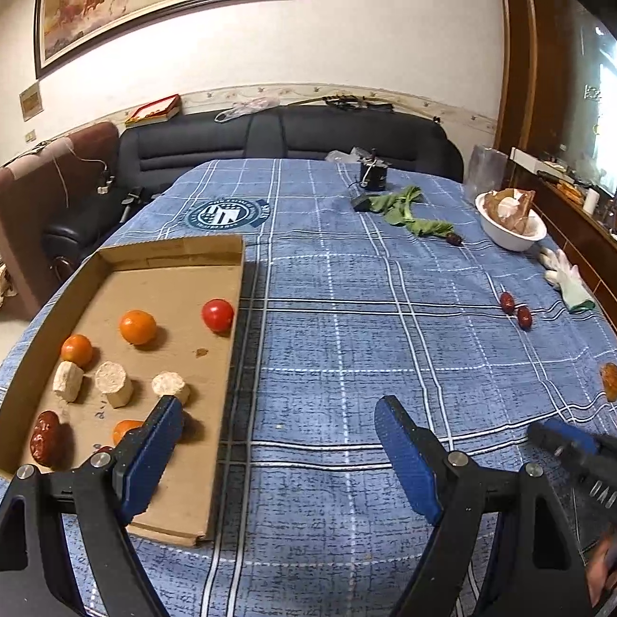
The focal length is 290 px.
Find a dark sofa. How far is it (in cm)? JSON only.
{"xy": [281, 137], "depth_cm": 117.9}
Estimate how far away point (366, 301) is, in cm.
30.0
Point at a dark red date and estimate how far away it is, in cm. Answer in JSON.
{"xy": [45, 438], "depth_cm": 15.6}
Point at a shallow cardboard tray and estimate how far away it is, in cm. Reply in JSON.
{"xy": [167, 251], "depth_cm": 33.5}
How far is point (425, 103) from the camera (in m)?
1.089
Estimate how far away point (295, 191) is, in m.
0.524
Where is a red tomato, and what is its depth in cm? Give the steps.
Pixel: (217, 314)
Edges: (212, 332), (222, 298)
Apparent size = √((222 − 212)² + (332 − 298)²) = 35 px
Real size ≈ 3.2 cm
Depth = focal length × real size ÷ apparent size = 290 × 3.2 ÷ 35 = 26.5 cm
